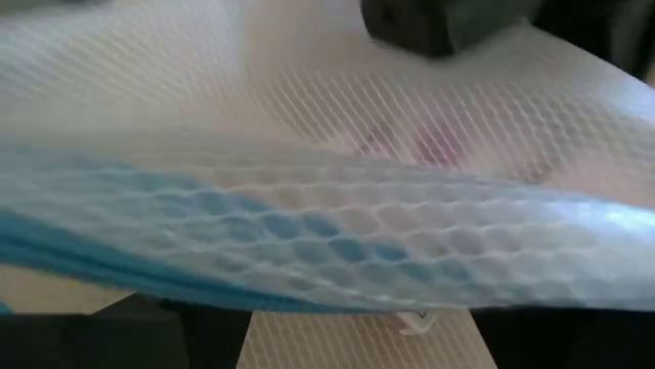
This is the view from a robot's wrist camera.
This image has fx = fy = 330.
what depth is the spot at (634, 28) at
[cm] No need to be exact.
13 centimeters
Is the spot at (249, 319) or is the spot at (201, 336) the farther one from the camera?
The spot at (249, 319)
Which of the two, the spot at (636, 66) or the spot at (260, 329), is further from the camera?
The spot at (636, 66)
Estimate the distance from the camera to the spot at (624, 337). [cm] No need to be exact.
5 centimeters
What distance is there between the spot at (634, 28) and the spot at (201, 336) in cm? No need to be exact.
18 centimeters
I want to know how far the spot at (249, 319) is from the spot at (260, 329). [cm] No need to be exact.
2 centimeters
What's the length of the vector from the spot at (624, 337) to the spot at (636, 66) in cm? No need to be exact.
14 centimeters
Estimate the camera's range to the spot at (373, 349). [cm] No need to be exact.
11 centimeters
